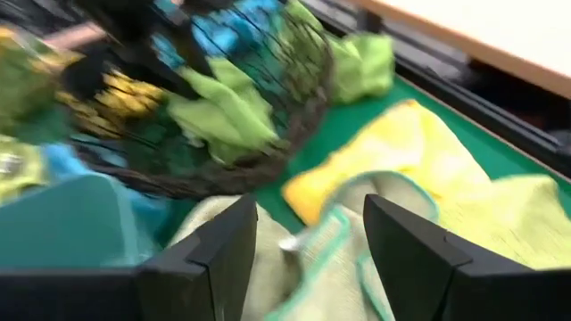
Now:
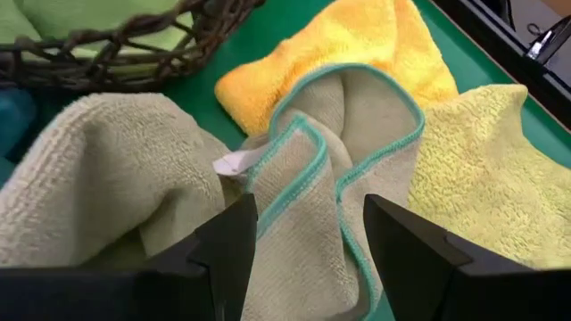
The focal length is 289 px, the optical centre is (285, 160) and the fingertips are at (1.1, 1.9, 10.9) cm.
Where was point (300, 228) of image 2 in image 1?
[330, 282]
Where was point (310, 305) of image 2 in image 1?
out of view
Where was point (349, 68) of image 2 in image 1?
[377, 173]
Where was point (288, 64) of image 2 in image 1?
[334, 171]
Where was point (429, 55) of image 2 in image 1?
[458, 156]
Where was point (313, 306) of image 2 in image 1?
out of view
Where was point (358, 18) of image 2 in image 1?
[391, 134]
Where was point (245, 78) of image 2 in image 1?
[304, 183]
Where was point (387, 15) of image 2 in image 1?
[415, 130]
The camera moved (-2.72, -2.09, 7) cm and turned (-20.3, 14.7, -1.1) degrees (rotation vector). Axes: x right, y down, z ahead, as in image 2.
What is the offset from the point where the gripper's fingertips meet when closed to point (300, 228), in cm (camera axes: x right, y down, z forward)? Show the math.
Match in image 1: (330, 282)
Lens distortion: small
With the camera's turn undone = (330, 282) rotated by (20.3, -14.7, 1.1) degrees = (253, 172)
Shift in y = 172 - 228 = -56 px
Pixels from centre = 172 - 160 = 12 px
Depth = (focal length * move down - pixels from centre * move ahead) / shift = (289 * (-2.09) - 12 * 7) / (-56) = (-604.01 - 84) / (-56) = -688.01 / (-56) = 12.3 cm
Right of the camera = (x - centre x) * depth / focal length = (300 - 285) * 12.3 / 289 = 0.6 cm
Down from the camera = (y - centre y) * depth / focal length = (228 - 160) * 12.3 / 289 = 2.9 cm
From the fingertips = (right, down, depth) - fingertips = (0.6, 2.9, 12.3) - (1.1, 1.9, 10.9) = (-0.5, 1.0, 1.4) cm
If I closed now, would that point be between the fingertips? maybe
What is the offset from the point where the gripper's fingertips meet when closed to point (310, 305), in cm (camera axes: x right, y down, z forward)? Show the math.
Match in image 1: out of view, so can't triangulate
Depth by eye ≈ 13.1 cm
Right of the camera = (x - centre x) * depth / focal length = (310 - 285) * 13.1 / 289 = 1.1 cm
Down from the camera = (y - centre y) * depth / focal length = (305 - 160) * 13.1 / 289 = 6.6 cm
From the fingertips = (right, down, depth) - fingertips = (1.1, 6.6, 13.1) - (1.1, 1.9, 10.9) = (0.0, 4.7, 2.2) cm
If I closed now, would that point be between the fingertips? no
